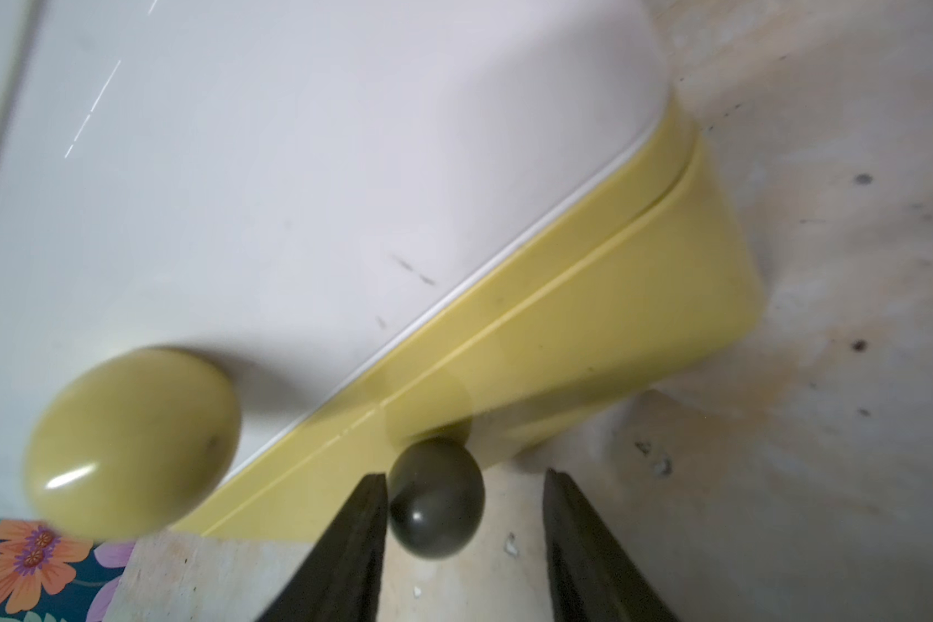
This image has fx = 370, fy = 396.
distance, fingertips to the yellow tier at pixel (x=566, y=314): 54 millimeters
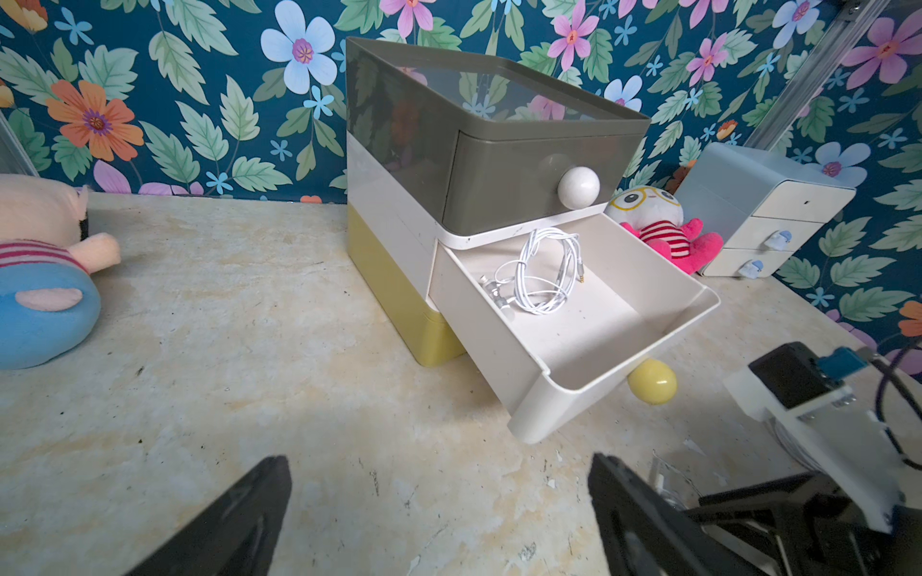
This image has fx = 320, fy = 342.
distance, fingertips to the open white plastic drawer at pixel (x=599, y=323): 221 millimeters
